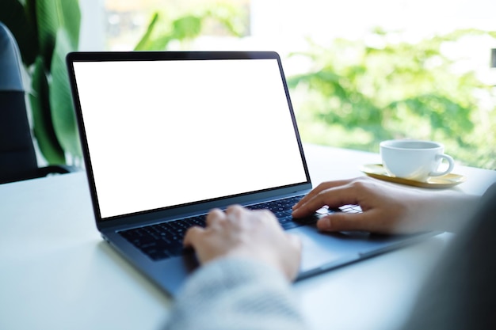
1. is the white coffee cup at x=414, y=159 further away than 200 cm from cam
no
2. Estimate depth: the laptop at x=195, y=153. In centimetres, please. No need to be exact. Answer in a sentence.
Looking through the camera, the laptop at x=195, y=153 is about 83 cm away.
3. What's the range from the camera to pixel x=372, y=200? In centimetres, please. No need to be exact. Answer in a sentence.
The distance between the camera and pixel x=372, y=200 comes out to 75 cm.
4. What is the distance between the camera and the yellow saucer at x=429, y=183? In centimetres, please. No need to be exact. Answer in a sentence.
The distance between the camera and the yellow saucer at x=429, y=183 comes out to 91 cm.
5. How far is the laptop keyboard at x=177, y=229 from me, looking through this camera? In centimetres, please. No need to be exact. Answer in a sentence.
Looking through the camera, the laptop keyboard at x=177, y=229 is about 74 cm away.
